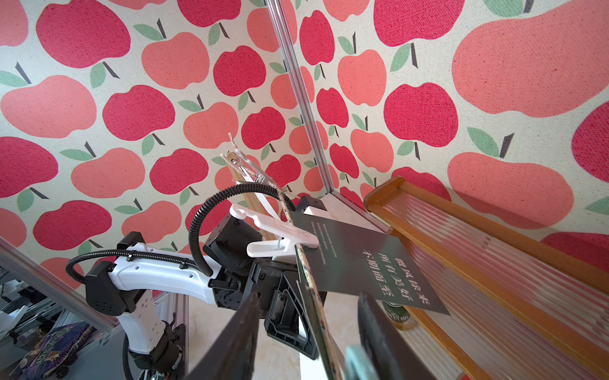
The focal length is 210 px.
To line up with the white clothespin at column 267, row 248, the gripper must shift left.
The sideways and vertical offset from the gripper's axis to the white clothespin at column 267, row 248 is 41 mm left and 65 mm down.
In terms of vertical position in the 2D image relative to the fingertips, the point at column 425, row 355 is further down.
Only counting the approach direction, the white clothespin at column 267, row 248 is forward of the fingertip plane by 104 mm.
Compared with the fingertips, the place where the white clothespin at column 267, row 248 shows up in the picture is higher.
